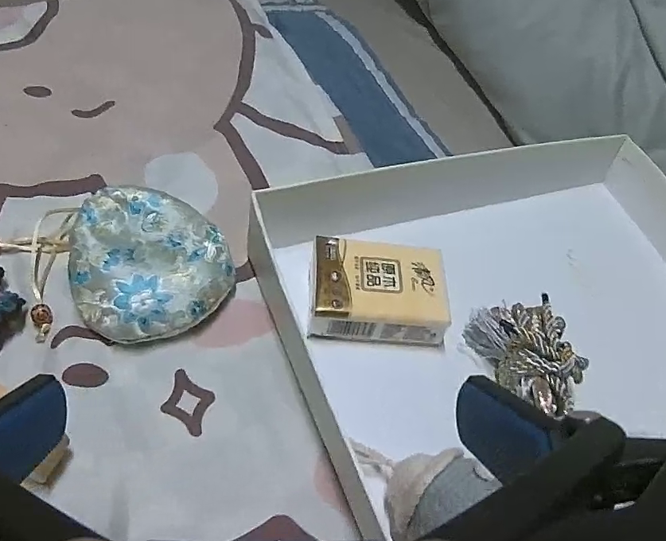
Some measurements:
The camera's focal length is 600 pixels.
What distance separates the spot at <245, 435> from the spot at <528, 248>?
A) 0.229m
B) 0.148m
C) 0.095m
A)
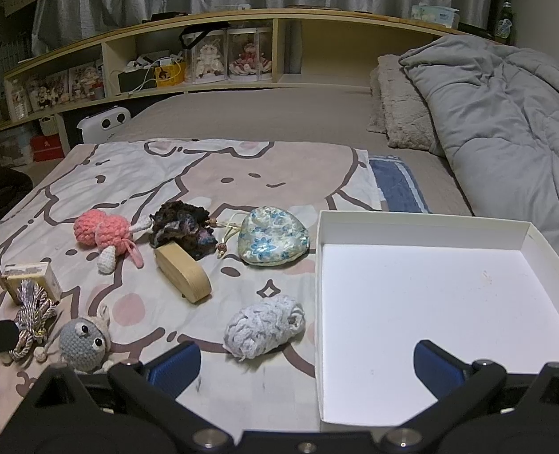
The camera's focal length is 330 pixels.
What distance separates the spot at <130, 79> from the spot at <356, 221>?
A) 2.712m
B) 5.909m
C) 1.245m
C)
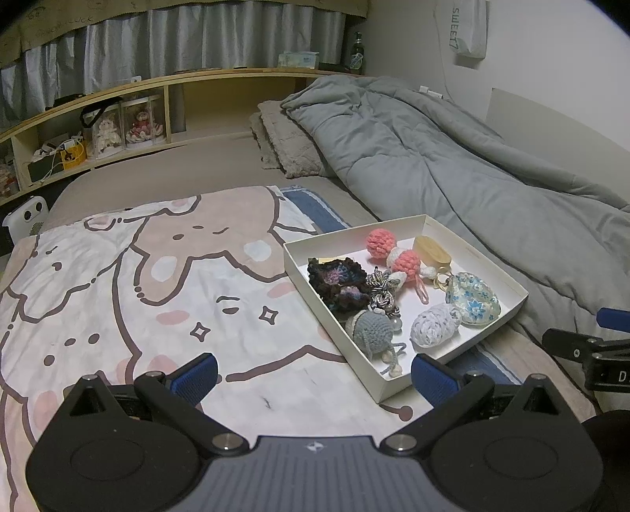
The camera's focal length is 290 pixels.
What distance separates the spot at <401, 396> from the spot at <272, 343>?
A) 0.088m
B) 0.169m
B)
